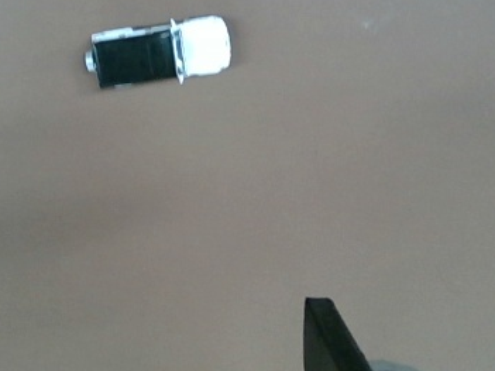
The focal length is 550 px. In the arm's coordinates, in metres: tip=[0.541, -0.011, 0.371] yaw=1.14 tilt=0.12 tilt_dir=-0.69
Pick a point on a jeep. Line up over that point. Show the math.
Jeep: pixel (158, 51)
Where the gripper would land: (182, 89)
Error right in the picture: about -0.019 m
Error up in the picture: about 0.042 m
Picture right, in the arm's axes = (cos(yaw), sin(yaw)) = (cos(1.14), sin(1.14)) = (0.418, 0.909)
Picture up, in the arm's axes = (-sin(yaw), cos(yaw)) = (-0.909, 0.418)
Move = error right * picture right + error up * picture up = -0.019 * (0.418, 0.909) + 0.042 * (-0.909, 0.418) = (-0.046, 0.000) m
Goal = tip + move = (0.541, -0.011) + (-0.046, 0.000) = (0.495, -0.011) m
Distance to move = sqrt((-0.046)^2 + 0.000^2) = 0.046 m
Lined up already (within 0.02 m)? 0.046 >= 0.02, so no
